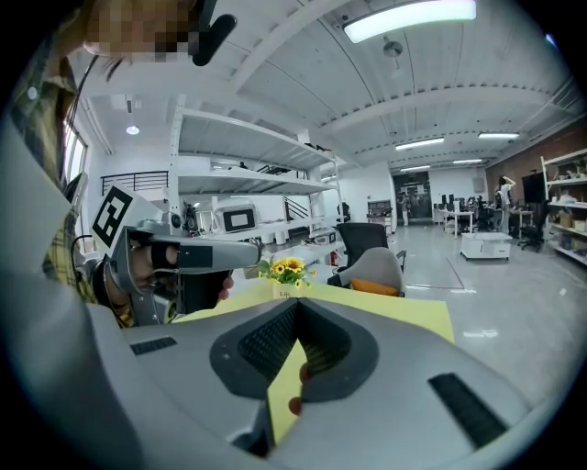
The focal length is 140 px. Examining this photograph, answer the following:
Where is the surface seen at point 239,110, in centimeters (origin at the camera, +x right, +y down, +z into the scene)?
(-81.5, -171.7, 151.9)

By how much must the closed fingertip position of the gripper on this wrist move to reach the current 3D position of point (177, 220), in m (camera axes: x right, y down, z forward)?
(-0.151, -0.066, 0.042)

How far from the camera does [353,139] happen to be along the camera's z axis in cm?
324.1

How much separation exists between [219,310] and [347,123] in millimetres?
3324

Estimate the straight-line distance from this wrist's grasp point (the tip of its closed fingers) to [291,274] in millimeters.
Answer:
411

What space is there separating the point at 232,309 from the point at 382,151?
5342mm

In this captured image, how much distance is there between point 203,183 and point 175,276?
1.023 meters

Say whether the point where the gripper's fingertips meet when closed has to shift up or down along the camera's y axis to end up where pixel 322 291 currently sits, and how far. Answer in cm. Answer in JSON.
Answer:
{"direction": "down", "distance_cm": 21.0}

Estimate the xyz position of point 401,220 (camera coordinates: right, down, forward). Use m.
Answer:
(4.329, -0.421, 4.944)

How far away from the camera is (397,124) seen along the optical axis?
90.04 inches

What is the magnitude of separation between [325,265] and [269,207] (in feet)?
11.844

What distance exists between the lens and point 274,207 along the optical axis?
5163mm

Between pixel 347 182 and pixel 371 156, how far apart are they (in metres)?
1.385

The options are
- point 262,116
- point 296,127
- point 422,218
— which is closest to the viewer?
point 262,116

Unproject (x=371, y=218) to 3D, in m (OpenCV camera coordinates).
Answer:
(2.864, -0.493, 4.898)

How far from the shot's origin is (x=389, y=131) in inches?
104.60

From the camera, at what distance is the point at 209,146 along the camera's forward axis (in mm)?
1067

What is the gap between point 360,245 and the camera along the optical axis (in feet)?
3.904

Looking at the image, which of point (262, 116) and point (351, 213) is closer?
point (262, 116)

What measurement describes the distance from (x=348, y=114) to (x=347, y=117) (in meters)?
0.067

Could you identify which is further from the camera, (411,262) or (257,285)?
(411,262)

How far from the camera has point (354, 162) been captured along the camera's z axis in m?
4.285

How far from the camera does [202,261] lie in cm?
10.9

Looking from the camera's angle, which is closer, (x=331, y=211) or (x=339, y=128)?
(x=339, y=128)

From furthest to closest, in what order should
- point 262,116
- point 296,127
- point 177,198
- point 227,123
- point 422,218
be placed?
point 422,218
point 296,127
point 262,116
point 227,123
point 177,198

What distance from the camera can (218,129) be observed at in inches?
33.91

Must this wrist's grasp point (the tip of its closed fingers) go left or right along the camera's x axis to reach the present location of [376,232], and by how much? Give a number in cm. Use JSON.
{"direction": "right", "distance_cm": 62.9}
